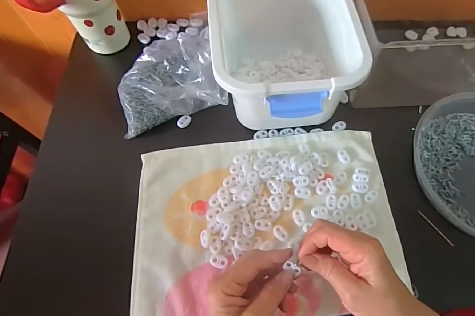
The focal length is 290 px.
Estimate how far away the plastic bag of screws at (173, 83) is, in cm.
41.8
